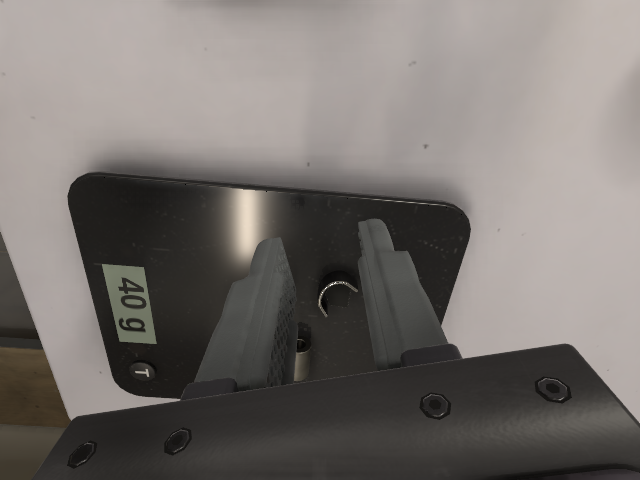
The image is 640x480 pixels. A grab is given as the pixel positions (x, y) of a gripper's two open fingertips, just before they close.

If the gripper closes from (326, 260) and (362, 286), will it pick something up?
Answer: Yes

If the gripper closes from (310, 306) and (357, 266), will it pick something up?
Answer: Yes

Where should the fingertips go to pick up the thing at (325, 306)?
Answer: [[306, 268], [352, 301]]

